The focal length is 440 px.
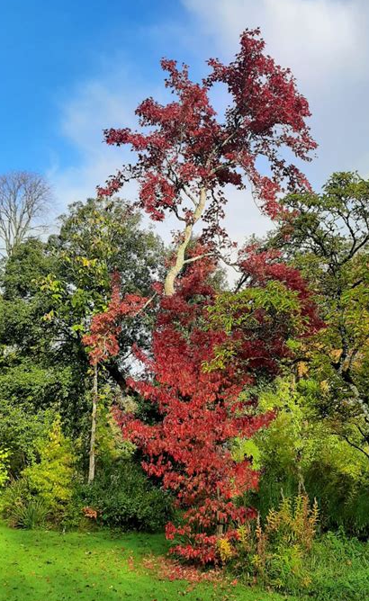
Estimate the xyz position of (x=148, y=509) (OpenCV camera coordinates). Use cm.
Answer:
(-60, 352, 731)

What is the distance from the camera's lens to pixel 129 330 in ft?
40.1

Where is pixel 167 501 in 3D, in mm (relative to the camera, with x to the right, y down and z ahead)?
(-295, 3577, 7715)

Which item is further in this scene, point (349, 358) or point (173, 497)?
point (173, 497)

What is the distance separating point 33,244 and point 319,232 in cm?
899

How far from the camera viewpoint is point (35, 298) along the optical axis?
1104cm

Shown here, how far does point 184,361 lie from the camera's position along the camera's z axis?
19.9 feet

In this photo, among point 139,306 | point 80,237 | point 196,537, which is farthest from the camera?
point 80,237

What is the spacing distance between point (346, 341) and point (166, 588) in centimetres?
394

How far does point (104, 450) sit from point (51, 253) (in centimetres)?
584

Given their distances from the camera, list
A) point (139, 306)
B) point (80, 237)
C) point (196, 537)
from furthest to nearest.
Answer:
point (80, 237)
point (139, 306)
point (196, 537)

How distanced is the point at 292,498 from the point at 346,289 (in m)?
3.33

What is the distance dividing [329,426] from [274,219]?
4070mm

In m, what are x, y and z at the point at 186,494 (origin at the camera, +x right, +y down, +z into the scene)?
(0.03, 2.48, 5.54)

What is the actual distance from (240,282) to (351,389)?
3.97 m

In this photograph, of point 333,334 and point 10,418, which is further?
point 10,418

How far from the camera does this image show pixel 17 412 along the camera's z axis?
9.95 m

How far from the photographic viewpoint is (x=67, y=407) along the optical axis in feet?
35.1

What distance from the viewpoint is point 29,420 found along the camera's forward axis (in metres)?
9.96

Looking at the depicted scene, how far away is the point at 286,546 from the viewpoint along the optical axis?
5169 millimetres

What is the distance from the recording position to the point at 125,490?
7956mm

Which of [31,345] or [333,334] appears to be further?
[31,345]

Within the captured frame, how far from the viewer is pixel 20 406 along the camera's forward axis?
10092 millimetres
